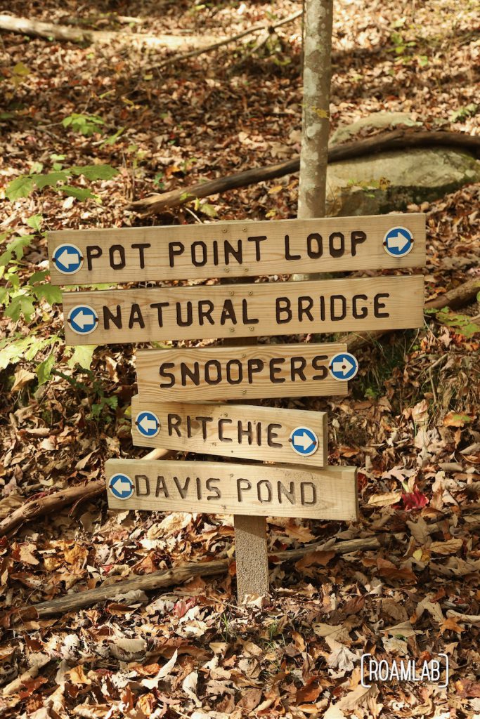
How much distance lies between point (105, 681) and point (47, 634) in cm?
49

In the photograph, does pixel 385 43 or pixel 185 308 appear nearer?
pixel 185 308

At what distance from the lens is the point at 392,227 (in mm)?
2857

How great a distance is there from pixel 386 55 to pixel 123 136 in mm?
4301

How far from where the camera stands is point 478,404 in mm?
4414

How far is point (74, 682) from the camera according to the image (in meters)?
3.09

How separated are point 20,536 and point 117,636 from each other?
1.20m

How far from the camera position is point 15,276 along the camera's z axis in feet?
14.2

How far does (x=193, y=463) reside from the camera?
3.29 metres

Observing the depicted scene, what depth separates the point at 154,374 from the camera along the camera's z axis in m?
3.13

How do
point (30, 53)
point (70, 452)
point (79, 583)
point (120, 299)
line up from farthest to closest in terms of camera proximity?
point (30, 53) > point (70, 452) > point (79, 583) > point (120, 299)

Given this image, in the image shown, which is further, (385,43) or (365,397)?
(385,43)

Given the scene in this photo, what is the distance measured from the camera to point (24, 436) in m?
4.60

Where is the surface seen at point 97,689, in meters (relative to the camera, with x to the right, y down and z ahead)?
(-0.70, 1.62, 3.05)

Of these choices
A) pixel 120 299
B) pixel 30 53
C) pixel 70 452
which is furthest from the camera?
pixel 30 53

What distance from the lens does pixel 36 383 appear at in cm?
480

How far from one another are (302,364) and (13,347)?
7.61ft

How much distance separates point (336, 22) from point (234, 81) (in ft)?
8.37

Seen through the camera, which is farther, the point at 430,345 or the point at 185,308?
the point at 430,345

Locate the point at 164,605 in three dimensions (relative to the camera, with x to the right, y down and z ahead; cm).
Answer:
(-43, 140, 352)

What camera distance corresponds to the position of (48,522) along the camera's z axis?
168 inches

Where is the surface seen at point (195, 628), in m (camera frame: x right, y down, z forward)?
(-0.24, 1.46, 3.36)

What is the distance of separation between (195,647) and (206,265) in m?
1.96
